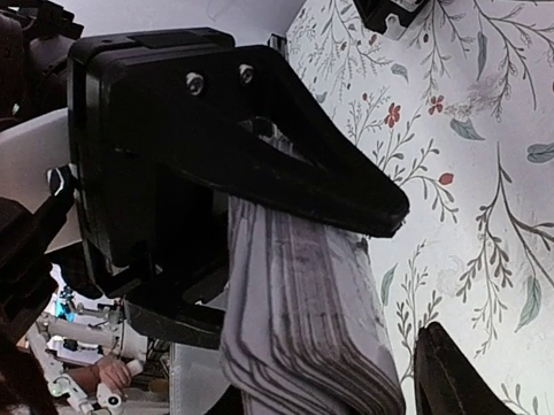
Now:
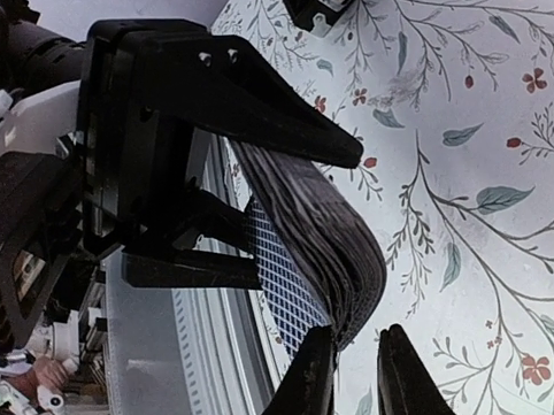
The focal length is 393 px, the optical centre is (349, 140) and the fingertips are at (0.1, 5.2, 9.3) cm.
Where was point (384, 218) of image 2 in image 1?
[459, 243]
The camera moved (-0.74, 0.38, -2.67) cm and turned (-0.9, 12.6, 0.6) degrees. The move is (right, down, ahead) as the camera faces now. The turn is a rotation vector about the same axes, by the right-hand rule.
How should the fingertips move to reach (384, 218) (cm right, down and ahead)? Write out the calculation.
Same point in image 1: (459, 243)
Lens distortion: too large to triangulate
Depth by eye ≈ 23.8 cm
Right of the camera ≈ 2.1 cm
Down from the camera ≈ 4.9 cm
From the fingertips = (right, down, depth) - fingertips = (2.1, 4.9, 23.8) - (0.1, 5.2, 9.3) = (2.0, -0.3, 14.5) cm
Would the fingertips close on that exact spot? no
